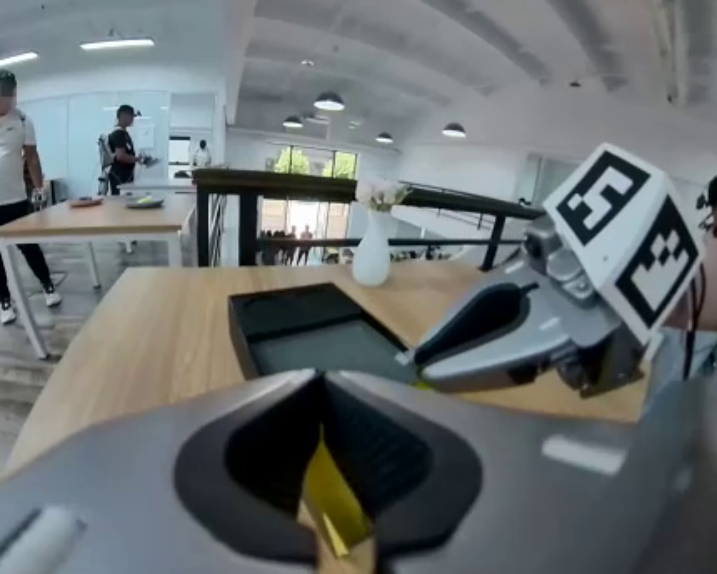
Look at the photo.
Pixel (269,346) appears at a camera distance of 32 centimetres.
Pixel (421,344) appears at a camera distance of 20 centimetres.
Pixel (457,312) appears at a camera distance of 19 centimetres.
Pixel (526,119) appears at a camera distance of 454 centimetres.
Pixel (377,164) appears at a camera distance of 679 centimetres.
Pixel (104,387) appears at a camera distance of 23 centimetres.
